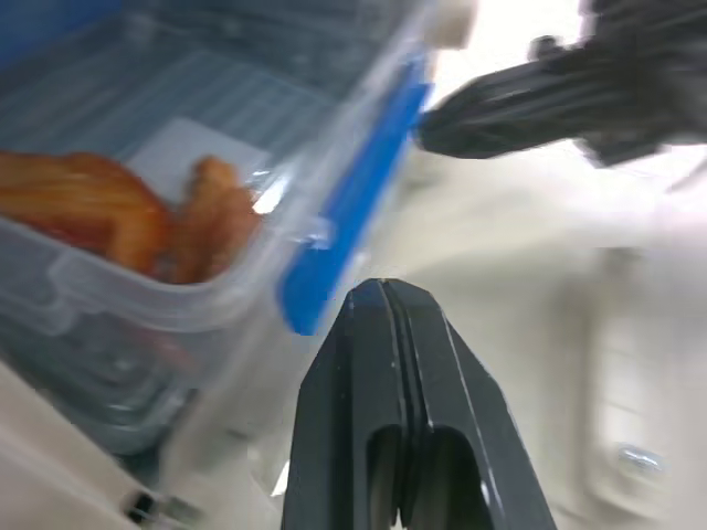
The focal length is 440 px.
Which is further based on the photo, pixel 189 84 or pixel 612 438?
pixel 189 84

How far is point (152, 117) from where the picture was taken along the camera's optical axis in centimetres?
23.0

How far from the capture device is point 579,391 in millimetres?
170

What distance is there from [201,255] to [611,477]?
0.550 feet

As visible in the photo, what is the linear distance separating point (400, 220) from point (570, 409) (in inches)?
4.63

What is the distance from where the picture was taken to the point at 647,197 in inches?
9.56

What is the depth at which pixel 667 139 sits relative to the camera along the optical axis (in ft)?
0.538

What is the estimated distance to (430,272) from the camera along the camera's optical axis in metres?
0.209

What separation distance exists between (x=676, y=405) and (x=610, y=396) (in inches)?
0.95

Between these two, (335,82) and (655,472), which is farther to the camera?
(335,82)

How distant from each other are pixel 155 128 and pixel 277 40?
9.8 centimetres

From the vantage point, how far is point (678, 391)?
169 millimetres

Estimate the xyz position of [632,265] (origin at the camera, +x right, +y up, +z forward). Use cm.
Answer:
(13.7, 0.1, 21.1)

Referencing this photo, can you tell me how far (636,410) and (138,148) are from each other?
0.248 m

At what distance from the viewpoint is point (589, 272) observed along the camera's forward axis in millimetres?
208

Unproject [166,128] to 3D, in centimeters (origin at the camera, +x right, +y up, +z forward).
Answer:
(-9.8, 7.3, 22.6)

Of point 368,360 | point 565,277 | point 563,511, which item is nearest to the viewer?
point 368,360

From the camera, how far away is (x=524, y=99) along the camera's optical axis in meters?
0.170

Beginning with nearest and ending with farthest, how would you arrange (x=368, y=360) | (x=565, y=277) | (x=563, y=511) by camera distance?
(x=368, y=360) < (x=563, y=511) < (x=565, y=277)

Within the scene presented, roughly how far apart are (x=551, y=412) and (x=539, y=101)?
0.121 metres

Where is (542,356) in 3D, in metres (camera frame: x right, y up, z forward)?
(0.079, -0.037, 0.181)

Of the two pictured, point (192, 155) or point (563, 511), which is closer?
point (563, 511)

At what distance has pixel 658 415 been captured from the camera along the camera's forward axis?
0.533ft
